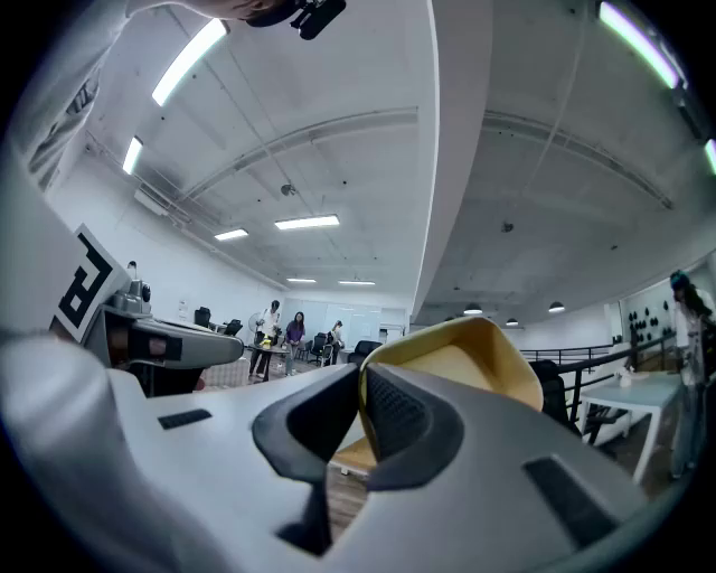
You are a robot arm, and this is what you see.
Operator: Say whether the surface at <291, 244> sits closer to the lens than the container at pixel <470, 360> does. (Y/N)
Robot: N
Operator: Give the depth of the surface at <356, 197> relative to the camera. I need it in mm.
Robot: 2848
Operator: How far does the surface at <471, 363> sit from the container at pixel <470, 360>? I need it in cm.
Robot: 0.3
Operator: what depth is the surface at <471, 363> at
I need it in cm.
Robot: 14.8
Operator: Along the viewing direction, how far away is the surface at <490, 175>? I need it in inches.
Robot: 71.0
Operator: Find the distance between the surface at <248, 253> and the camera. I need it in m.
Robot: 4.695
